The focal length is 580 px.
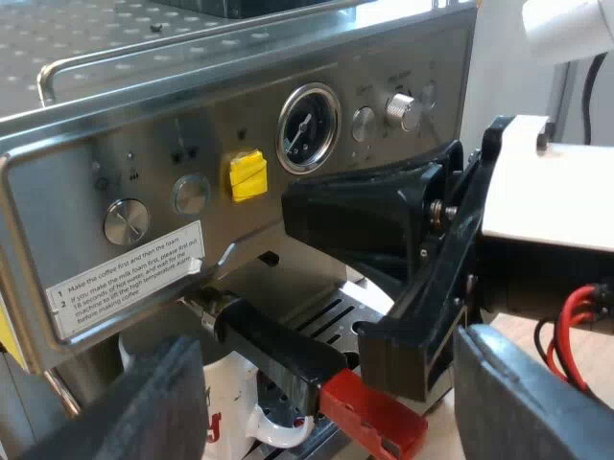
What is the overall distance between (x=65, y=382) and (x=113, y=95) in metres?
0.229

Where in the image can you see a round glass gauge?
(308, 127)

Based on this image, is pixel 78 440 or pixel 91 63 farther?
pixel 91 63

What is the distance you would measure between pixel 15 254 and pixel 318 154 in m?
0.154

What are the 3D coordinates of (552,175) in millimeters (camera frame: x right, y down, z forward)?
(73, -21, 179)

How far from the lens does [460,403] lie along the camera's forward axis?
0.117 meters

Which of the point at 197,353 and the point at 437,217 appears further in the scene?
the point at 437,217

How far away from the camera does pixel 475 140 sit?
56.83 inches

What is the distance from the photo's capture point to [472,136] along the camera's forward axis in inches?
56.76

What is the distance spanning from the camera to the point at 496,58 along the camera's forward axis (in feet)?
4.324

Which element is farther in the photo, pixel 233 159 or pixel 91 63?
pixel 233 159

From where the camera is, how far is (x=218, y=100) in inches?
9.45

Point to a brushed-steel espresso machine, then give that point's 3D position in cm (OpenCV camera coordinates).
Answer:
[115, 125], at (-7.2, -4.3, 21.0)

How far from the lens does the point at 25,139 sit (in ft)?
0.619

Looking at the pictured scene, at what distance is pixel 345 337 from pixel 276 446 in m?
0.131

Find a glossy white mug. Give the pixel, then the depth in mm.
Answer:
(230,407), 361 mm

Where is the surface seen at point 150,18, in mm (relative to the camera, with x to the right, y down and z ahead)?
(-86, -118, 306)

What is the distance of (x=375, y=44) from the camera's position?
0.300 m

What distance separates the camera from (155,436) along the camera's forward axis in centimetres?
9.0

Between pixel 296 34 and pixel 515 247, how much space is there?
153 millimetres
